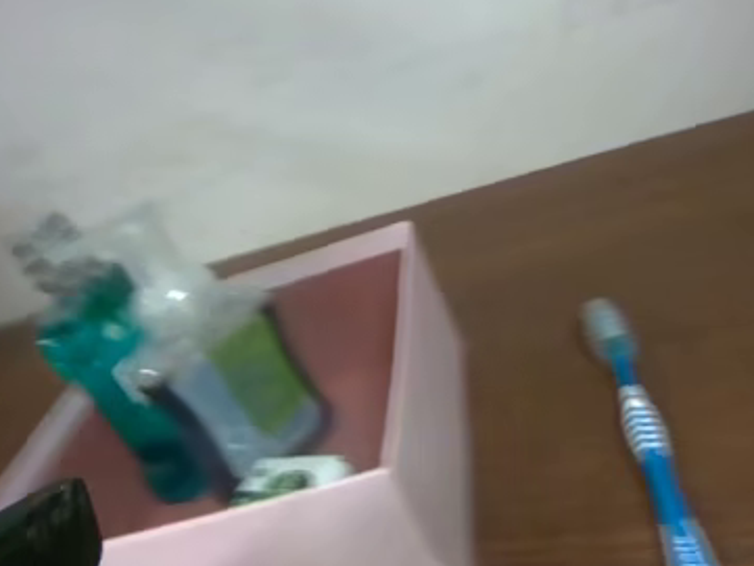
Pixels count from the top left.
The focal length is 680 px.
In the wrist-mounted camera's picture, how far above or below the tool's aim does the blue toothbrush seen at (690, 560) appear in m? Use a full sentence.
In the gripper frame, the vertical correction needed to align with the blue toothbrush seen at (690, 560) is 0.131 m down.
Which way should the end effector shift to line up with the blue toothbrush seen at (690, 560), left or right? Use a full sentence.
From the hand's current position, the blue toothbrush seen at (690, 560) is to the right.
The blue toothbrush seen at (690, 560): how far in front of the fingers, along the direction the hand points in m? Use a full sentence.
For the fingertips to be even with the blue toothbrush seen at (690, 560), the arm must advance 0.110 m.
